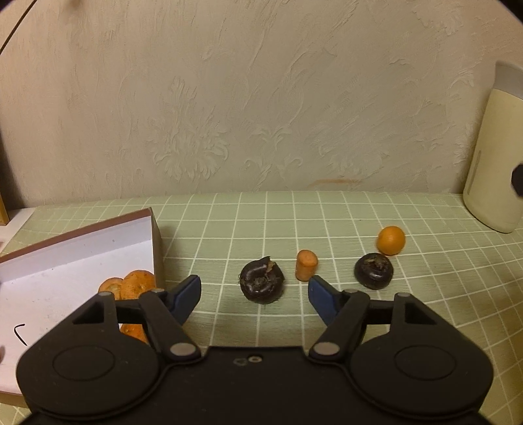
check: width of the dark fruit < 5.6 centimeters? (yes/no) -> Yes
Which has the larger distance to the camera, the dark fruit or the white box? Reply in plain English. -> That's the white box.
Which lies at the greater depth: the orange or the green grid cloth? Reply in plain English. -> The green grid cloth sits farther back.
